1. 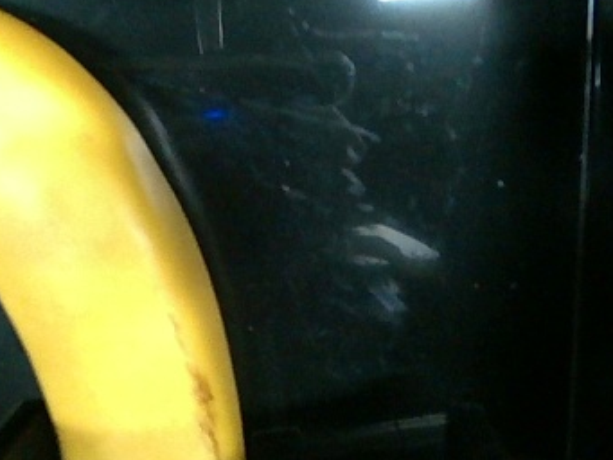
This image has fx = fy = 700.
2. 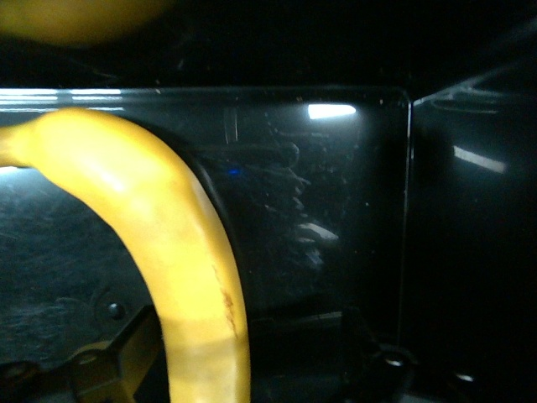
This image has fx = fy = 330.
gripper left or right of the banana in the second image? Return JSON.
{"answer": "right"}

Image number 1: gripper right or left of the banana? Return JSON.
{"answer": "right"}

